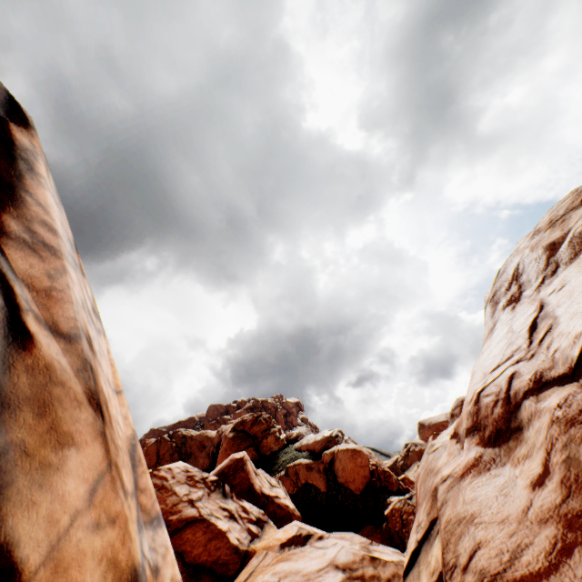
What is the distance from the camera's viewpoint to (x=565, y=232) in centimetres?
951

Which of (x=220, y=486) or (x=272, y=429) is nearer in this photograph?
(x=220, y=486)

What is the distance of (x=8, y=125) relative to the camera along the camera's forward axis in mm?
4574

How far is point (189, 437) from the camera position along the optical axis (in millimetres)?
67625

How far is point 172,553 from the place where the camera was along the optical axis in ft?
16.2

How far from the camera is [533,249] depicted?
1116 cm

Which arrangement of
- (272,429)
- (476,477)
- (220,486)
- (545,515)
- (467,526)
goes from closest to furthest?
(545,515) → (467,526) → (476,477) → (220,486) → (272,429)

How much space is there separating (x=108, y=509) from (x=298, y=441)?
5340cm

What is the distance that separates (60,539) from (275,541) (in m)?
13.9

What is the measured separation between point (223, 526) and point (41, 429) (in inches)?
578

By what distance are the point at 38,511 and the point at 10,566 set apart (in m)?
0.40

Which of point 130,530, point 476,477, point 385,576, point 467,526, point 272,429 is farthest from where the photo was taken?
point 272,429

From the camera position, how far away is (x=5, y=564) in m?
2.03

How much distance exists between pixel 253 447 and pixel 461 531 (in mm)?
53742

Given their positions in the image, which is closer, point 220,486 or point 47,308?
point 47,308

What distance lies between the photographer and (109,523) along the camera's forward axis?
3.26 m

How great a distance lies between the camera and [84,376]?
12.6 ft

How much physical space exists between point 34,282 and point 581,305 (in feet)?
31.7

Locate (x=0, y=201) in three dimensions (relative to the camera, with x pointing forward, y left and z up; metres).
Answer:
(3.73, 3.72, 1.15)

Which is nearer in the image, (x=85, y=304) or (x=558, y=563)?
(x=558, y=563)

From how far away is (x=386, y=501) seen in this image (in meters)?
32.5

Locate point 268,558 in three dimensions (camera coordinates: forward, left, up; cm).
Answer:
(1121, 86, -1032)

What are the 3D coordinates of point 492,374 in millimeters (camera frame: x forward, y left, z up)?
(8102, -5608, -2317)
